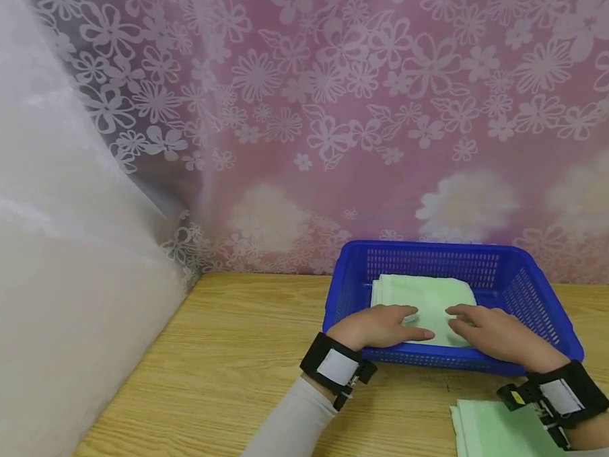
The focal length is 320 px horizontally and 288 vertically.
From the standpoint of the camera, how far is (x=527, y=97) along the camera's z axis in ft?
1.41

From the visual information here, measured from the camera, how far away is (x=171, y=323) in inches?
26.34

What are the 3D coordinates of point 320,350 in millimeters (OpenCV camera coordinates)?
(20, 163, 390)

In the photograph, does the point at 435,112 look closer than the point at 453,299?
Yes

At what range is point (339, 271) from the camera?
1.902 ft

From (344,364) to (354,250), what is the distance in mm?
300

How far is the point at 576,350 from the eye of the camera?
38.6 cm

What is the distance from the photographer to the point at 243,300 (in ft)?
2.29

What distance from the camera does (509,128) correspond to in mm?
462

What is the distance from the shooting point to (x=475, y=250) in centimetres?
59.2

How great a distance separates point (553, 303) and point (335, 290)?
1.110 ft

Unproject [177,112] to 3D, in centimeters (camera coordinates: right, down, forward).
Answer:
(-19.4, -19.7, 52.1)

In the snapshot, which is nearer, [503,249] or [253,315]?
[503,249]

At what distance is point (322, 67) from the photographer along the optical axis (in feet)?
1.53

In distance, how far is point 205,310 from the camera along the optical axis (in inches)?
26.96

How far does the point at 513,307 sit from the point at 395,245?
0.796ft

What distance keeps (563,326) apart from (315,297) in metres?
0.42

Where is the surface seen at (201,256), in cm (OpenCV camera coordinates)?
(-22.9, 7.1, 75.1)

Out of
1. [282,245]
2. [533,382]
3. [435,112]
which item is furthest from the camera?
[282,245]

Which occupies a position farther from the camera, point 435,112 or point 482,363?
point 435,112

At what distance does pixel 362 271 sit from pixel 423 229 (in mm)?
157

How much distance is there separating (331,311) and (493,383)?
271 millimetres

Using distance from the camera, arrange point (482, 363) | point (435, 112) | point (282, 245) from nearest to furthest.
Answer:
point (482, 363)
point (435, 112)
point (282, 245)
